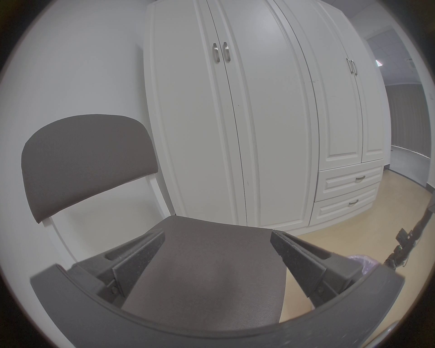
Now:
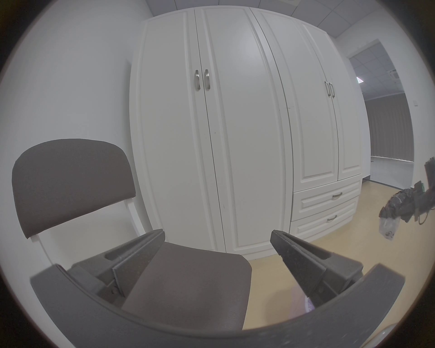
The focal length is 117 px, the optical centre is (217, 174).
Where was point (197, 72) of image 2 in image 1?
[215, 45]
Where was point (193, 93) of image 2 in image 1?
[212, 66]
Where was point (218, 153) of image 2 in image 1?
[242, 127]
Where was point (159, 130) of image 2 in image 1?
[179, 105]
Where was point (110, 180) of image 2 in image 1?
[131, 154]
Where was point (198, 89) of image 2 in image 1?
[217, 61]
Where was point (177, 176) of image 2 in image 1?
[199, 152]
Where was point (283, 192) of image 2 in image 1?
[309, 170]
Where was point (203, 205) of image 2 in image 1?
[226, 182]
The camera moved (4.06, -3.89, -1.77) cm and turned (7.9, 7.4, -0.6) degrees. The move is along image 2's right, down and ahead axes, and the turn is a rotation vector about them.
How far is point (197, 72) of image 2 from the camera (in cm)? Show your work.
Same point in image 1: (215, 45)
Lens distortion: too large to triangulate
Depth by eye ≈ 44.3 cm
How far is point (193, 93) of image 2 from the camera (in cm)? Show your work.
Same point in image 1: (212, 66)
Lens distortion: too large to triangulate
Depth by eye ≈ 46.6 cm
